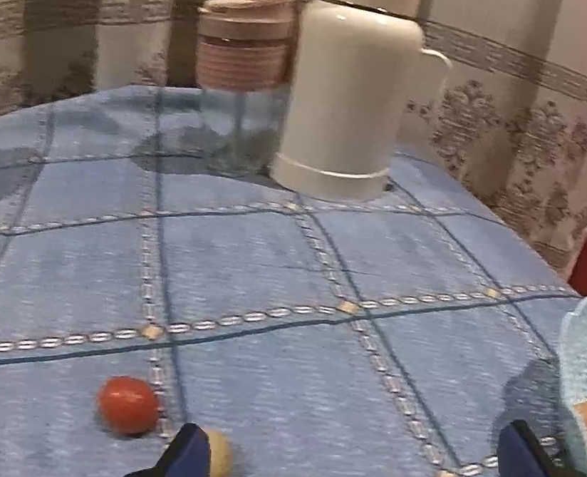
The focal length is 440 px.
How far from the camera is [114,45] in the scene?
434 mm

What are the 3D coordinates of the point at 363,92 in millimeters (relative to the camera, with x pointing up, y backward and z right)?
(129, -367, 58)

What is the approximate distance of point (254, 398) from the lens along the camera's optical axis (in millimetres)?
214

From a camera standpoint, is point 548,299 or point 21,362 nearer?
point 21,362

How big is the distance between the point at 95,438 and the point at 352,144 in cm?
31.5

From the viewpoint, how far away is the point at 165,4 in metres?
0.442

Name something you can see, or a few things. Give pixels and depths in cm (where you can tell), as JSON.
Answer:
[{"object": "pale yellow fruit", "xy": [216, 459]}, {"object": "pink lid", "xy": [249, 22], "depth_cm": 33.6}, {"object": "cream thermos", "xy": [359, 66], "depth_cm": 35.3}, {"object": "red tomato", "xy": [129, 404], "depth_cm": 18.0}]

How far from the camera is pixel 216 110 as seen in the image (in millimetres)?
416

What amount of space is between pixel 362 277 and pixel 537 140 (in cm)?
59.1

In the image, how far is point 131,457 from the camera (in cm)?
17.6

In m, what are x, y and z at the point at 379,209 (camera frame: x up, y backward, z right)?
(0.027, -0.405, 0.079)

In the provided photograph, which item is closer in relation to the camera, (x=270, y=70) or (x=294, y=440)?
(x=294, y=440)

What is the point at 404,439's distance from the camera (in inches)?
7.90

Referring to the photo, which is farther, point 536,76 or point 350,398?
point 536,76

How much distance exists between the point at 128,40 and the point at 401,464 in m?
0.479

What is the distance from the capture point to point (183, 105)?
483 millimetres

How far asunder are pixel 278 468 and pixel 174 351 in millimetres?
89

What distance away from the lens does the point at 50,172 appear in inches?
15.20
